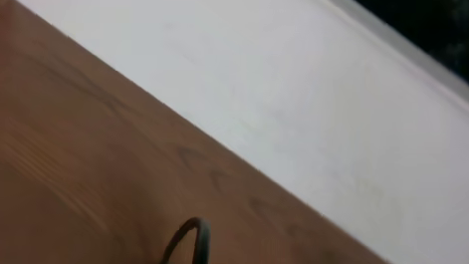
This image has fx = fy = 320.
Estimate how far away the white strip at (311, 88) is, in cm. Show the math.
Actual size ≈ 37.5 cm
Edge pixels: (256, 167), (366, 10)
Size in pixels = sqrt((366 - 256)^2 + (167 - 10)^2) = 192 px
Distance from the camera = focal length * actual size / size in pixels = 320 * 37.5 / 192 = 62.5 cm
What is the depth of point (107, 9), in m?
0.671
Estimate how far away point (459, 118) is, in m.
0.552
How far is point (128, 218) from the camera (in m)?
0.543
